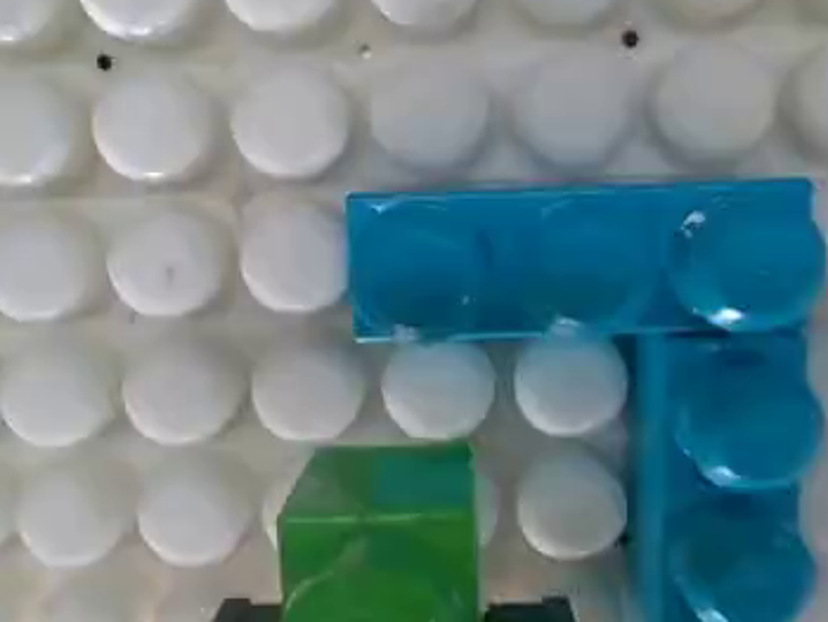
How far should the jaws open to grab the blue block seen at (687, 254)?
=> 2.8 centimetres
If you measured the blue block seen at (687, 254) with a tape, what would you get along its longest side?
=> 8.9 centimetres
the depth at the blue block seen at (687, 254)?
=> 17.8 centimetres
